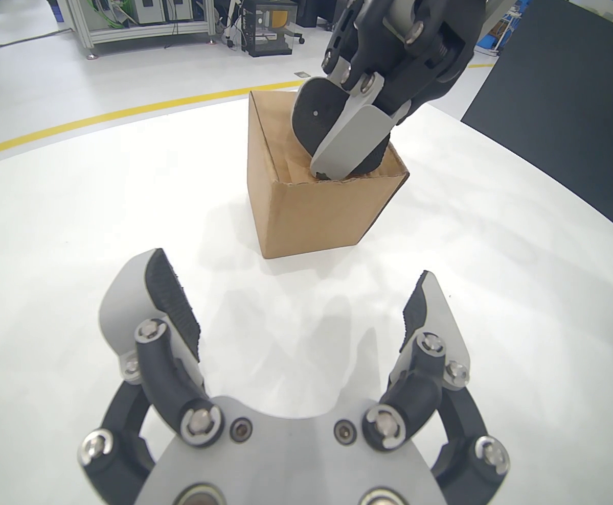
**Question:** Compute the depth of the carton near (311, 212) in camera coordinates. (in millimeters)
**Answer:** Roughly 156 mm.

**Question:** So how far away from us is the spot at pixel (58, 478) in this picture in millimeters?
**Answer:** Roughly 94 mm.

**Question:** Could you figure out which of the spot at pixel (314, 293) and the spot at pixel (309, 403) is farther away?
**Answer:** The spot at pixel (314, 293).

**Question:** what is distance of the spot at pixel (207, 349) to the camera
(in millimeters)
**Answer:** Roughly 145 mm.

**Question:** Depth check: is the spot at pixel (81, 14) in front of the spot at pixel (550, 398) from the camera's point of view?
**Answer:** No.

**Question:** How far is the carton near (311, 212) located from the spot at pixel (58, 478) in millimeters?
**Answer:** Roughly 194 mm.

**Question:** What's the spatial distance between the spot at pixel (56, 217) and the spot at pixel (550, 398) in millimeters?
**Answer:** Roughly 400 mm.

